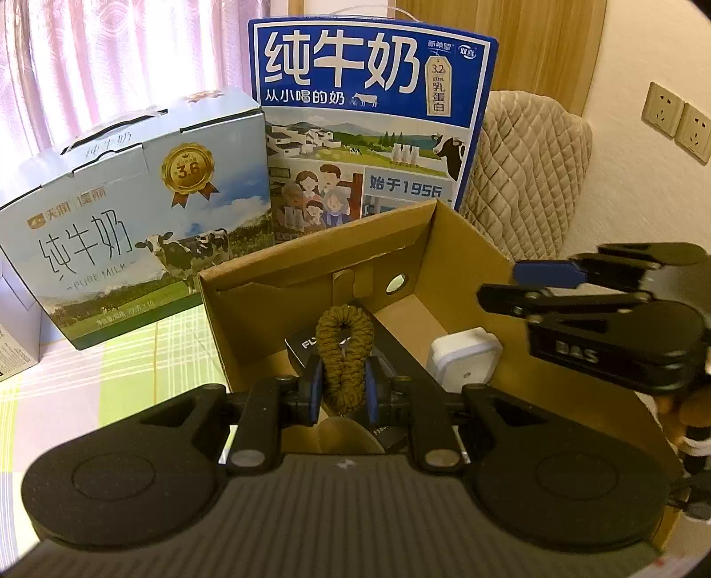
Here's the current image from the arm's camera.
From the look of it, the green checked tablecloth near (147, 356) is 12 inches from the camera.
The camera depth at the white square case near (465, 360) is 10 inches.
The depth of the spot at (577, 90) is 18 inches.
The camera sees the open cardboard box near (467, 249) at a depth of 11 inches.
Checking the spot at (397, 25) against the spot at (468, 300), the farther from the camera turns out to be the spot at (468, 300).
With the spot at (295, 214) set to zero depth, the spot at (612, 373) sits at -11 inches.
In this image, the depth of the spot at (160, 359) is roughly 12 inches.
